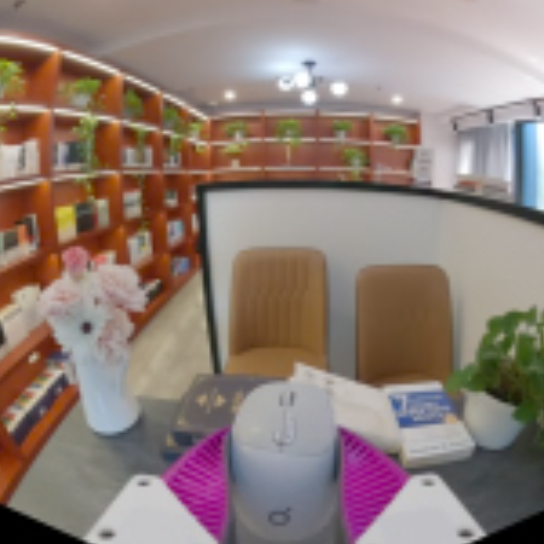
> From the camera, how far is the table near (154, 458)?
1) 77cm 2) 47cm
2) 47cm
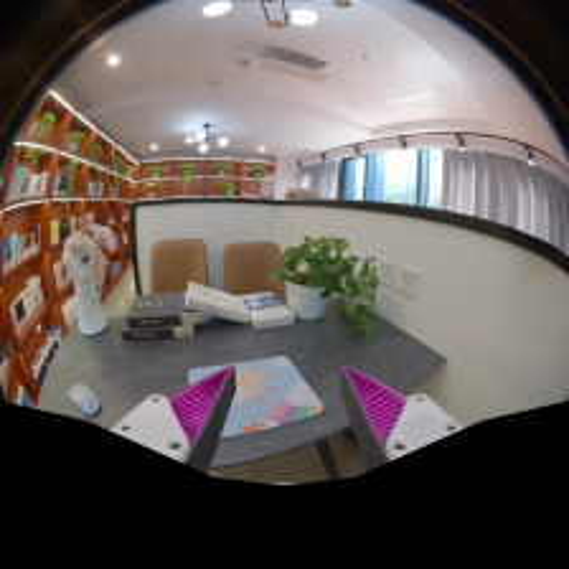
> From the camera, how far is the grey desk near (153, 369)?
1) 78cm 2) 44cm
2) 44cm
